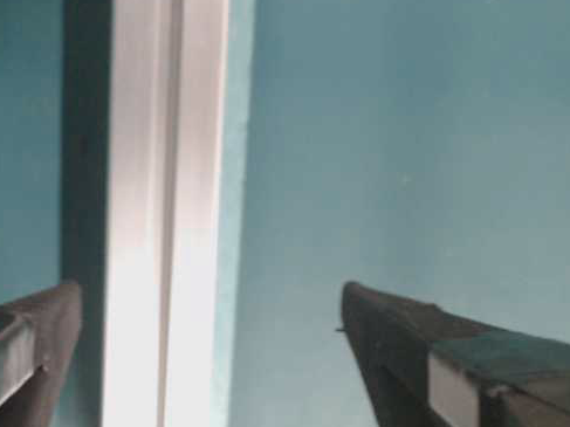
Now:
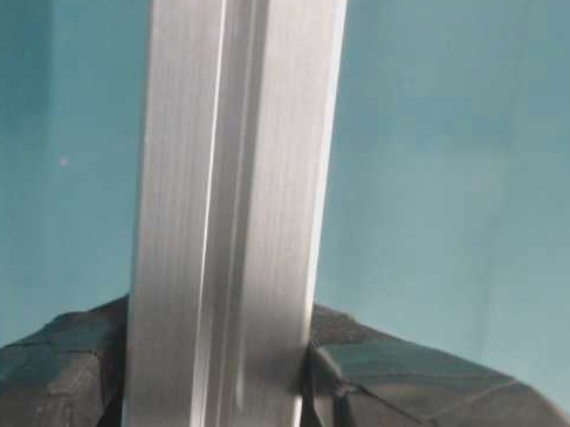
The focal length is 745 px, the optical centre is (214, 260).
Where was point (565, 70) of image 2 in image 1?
out of view
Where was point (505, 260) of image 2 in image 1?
out of view
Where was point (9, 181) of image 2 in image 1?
out of view
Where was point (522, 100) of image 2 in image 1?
out of view
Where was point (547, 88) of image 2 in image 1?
out of view
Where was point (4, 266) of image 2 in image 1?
out of view
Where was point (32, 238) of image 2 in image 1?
out of view
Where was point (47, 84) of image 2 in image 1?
out of view
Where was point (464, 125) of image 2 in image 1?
out of view
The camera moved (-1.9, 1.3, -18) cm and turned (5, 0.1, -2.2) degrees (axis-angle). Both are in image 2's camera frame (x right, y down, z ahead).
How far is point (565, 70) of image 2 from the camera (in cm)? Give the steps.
In image 1: out of view, so can't triangulate
Estimated depth ≈ 39.4 cm
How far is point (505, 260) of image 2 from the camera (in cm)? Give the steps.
In image 1: out of view, so can't triangulate
Estimated depth ≈ 40.5 cm
